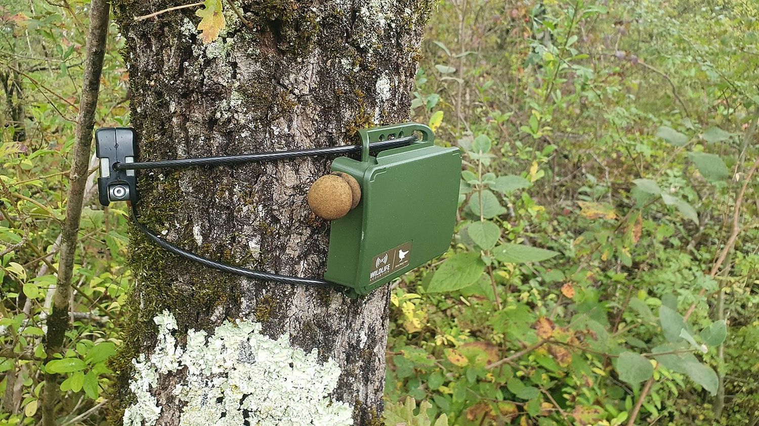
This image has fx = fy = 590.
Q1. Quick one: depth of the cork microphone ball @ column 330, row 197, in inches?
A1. 17.4 inches

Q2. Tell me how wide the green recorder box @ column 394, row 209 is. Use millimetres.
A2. 118 millimetres

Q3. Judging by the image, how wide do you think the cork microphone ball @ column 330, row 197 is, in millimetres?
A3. 34 millimetres

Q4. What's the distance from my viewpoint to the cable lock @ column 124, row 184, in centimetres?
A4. 49.6 centimetres

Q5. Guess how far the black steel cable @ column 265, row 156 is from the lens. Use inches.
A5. 18.6 inches

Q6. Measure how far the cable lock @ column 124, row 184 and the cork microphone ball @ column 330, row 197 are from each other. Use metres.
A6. 0.185 metres

